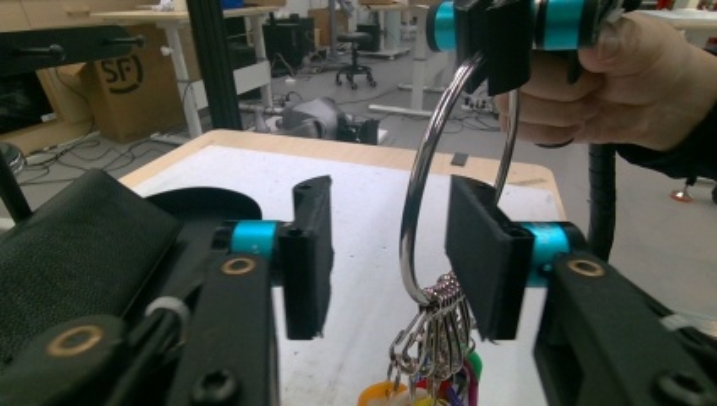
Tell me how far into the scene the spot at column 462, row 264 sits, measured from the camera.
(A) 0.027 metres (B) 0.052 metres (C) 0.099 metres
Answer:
(C) 0.099 metres
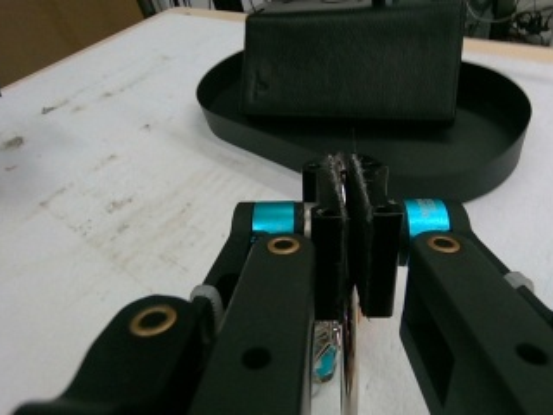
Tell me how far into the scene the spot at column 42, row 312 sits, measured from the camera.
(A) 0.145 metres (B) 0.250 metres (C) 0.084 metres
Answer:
(B) 0.250 metres
